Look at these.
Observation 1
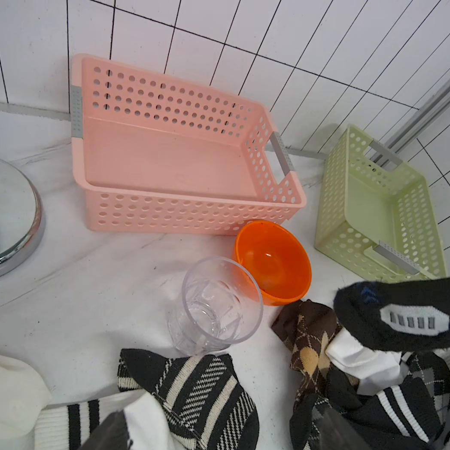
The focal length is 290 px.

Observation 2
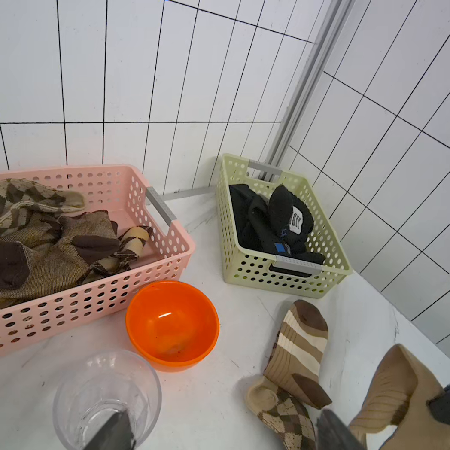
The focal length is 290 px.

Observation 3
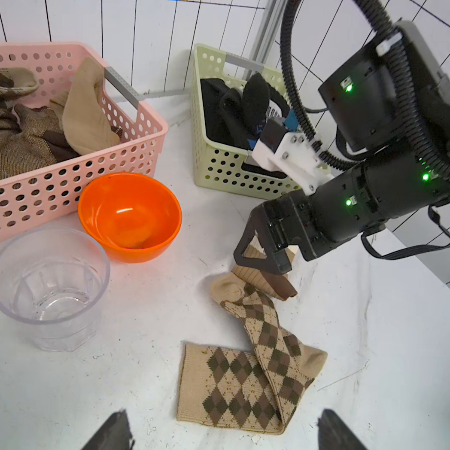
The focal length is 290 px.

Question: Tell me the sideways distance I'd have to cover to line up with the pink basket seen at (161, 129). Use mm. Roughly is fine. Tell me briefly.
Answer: Approximately 65 mm left.

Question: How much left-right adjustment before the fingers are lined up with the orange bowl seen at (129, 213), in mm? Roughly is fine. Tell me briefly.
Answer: 104 mm left or so.

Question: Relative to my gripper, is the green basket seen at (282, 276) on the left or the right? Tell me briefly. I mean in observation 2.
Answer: Easy: right.

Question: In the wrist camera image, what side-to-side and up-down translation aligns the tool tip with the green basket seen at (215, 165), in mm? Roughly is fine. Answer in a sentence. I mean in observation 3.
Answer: Go 5 mm right and 11 mm up.

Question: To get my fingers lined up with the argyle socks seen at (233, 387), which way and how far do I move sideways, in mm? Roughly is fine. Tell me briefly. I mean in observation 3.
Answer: 21 mm right.

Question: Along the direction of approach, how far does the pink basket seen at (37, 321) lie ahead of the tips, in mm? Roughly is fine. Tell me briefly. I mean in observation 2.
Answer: 181 mm ahead.

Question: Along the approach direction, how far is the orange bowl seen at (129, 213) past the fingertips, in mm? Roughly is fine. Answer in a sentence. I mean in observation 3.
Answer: The orange bowl seen at (129, 213) is 285 mm ahead.

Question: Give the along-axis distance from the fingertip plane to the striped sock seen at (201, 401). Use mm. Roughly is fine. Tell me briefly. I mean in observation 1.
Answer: 130 mm.

